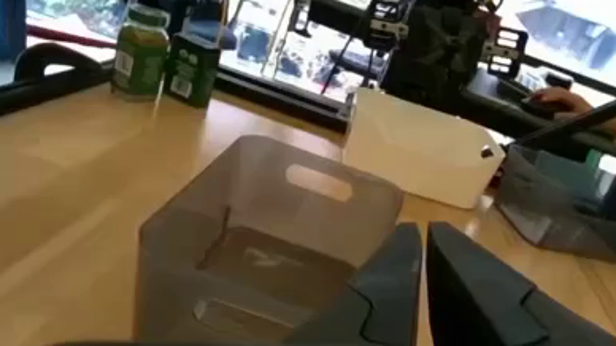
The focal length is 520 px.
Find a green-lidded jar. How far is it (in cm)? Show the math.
Pixel: (142, 42)
Edge pixels: (130, 99), (151, 8)
Apparent size = sqrt((151 - 130)^2 + (99 - 8)^2) = 93 px
Actual size ≈ 11.2 cm
Distance from the camera = focal length * actual size / apparent size = 520 * 11.2 / 93 = 62.6 cm
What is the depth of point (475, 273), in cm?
7.9
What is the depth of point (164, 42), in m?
0.61
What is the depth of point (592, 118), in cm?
77.7
